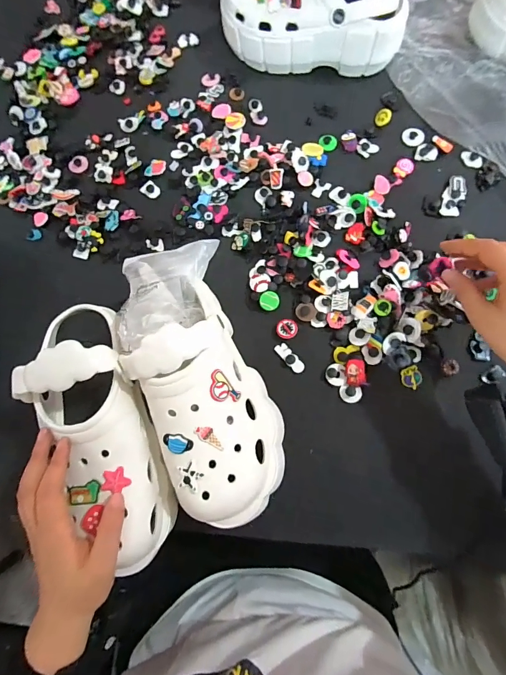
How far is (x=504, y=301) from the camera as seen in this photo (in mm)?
293

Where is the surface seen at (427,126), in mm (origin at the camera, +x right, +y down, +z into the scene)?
(238, -289, 482)

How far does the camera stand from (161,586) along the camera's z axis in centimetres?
52.8

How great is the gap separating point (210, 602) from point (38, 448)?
11.56 inches

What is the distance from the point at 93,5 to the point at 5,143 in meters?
0.285

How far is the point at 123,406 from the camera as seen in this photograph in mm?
330

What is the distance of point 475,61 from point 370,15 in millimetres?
170

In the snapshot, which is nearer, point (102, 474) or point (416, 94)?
point (102, 474)

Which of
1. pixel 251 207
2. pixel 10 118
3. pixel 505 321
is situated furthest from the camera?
pixel 10 118

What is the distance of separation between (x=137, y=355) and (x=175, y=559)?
1.321ft

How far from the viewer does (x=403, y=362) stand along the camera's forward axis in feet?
1.311

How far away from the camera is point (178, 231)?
0.469 m

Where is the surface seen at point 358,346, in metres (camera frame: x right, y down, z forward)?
(0.124, 0.011, 0.414)

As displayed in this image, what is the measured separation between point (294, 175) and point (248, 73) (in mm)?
196

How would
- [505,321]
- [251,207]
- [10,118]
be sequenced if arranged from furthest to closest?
[10,118], [251,207], [505,321]

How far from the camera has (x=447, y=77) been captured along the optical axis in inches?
19.69

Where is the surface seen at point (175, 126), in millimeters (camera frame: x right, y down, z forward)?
(-110, -302, 510)

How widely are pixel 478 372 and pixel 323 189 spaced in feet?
0.973

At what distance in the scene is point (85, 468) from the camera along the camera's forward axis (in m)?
0.322

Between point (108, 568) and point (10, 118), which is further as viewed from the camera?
point (10, 118)

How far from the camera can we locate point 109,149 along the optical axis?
0.514 metres

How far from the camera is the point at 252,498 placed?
332mm

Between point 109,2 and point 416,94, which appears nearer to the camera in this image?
point 416,94
